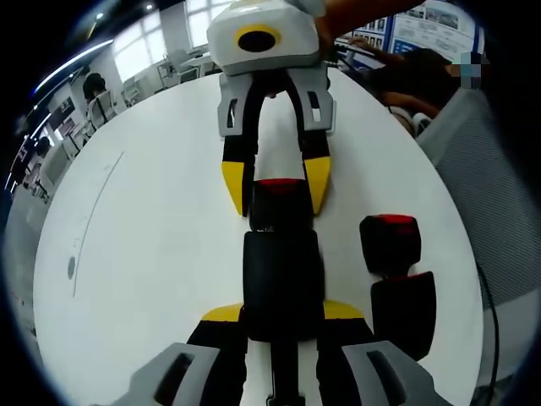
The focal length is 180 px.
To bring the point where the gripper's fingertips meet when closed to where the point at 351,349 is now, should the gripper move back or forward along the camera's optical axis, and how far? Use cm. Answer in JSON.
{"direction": "back", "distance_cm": 6.4}

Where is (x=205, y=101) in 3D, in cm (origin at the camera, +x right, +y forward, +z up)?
(-15.7, 31.0, 24.7)

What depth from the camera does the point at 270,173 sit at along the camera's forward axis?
0.185m

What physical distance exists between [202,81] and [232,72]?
1.612 feet

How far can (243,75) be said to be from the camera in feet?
0.378

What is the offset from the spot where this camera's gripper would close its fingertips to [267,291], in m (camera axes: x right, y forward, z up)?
(-0.009, -0.018, 0.014)

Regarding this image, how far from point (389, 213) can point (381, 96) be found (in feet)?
2.218

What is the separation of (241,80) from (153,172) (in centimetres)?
17.8

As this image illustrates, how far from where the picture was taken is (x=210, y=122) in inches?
10.04

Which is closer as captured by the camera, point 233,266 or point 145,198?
point 233,266

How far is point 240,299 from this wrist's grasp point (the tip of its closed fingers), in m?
0.034

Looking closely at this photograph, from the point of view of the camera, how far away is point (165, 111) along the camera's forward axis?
1.058ft

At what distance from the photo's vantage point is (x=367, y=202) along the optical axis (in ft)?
0.534

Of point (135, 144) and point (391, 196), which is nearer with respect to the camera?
point (391, 196)

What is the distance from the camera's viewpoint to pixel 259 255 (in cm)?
10.8

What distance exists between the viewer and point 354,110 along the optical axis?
0.263 meters

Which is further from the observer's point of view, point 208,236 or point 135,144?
point 135,144

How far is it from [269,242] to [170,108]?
0.439 m

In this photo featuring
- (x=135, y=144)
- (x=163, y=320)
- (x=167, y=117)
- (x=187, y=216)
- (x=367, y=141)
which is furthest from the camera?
(x=167, y=117)

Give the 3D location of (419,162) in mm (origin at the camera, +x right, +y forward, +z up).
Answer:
(210, 194, 78)

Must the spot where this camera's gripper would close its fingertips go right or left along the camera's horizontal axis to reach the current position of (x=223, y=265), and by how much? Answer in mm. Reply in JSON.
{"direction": "left", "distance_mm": 48}

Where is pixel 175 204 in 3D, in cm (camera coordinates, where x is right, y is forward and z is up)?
(-11.2, 17.3, 1.2)

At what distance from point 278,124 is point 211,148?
0.329ft

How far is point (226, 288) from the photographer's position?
0.129 m

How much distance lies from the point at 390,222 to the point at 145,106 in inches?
28.07

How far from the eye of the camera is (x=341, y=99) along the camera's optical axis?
0.288 meters

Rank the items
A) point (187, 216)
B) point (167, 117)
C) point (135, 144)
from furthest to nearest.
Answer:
point (167, 117), point (135, 144), point (187, 216)
